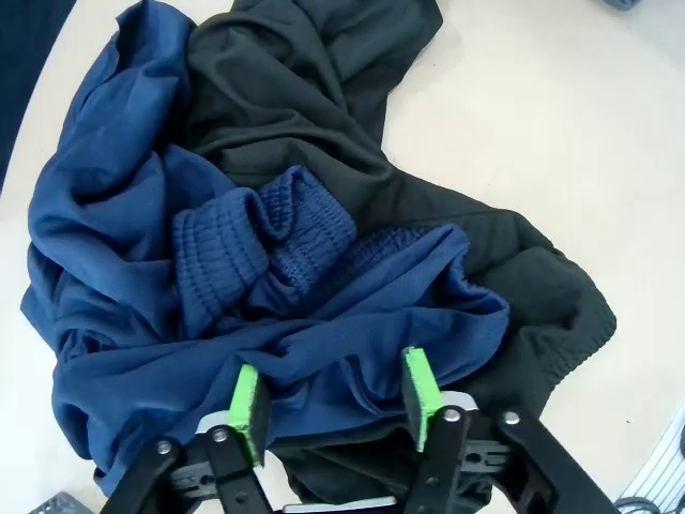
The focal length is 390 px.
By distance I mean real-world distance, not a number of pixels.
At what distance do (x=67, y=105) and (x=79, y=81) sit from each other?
20 mm

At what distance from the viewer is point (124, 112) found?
160mm

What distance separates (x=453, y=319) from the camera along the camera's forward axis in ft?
0.508

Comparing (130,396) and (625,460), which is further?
(625,460)

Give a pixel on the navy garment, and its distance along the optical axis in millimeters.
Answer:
[214,268], 153 millimeters

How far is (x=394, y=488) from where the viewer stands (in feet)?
0.576

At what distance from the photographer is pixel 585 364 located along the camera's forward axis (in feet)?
0.697

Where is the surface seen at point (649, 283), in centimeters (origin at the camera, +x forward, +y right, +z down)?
(20.3, 20.9, 1.6)

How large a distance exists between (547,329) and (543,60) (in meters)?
0.164

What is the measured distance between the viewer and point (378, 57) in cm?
18.4

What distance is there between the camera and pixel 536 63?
0.197 m

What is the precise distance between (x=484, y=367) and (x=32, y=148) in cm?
35.6

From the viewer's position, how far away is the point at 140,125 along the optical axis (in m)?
0.161

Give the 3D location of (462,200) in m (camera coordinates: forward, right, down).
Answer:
(0.202, 0.066, -0.032)

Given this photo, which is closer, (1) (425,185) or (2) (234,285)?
(2) (234,285)

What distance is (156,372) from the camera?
13.1cm

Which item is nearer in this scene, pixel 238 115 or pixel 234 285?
pixel 234 285

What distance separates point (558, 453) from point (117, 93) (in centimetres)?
25.1
